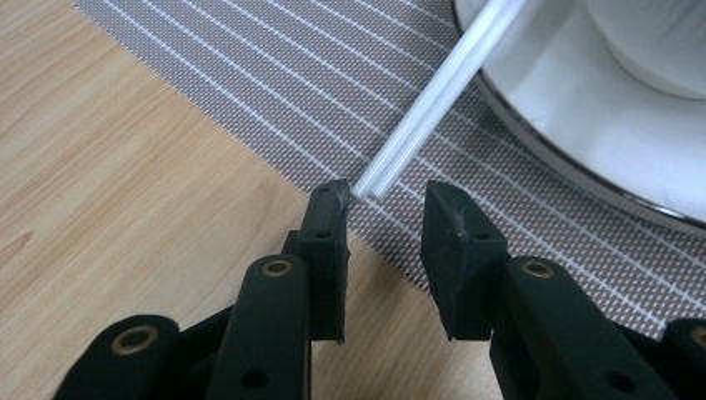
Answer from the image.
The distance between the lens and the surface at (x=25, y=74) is seventeen centimetres.
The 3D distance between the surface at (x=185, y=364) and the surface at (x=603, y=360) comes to six centimetres.
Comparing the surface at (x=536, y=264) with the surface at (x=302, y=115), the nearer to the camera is the surface at (x=536, y=264).
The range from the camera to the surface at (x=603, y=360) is five centimetres.
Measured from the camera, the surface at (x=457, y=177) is thirteen centimetres away.
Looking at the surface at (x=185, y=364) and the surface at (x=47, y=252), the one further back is the surface at (x=47, y=252).
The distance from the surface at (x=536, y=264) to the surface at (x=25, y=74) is twenty-three centimetres.
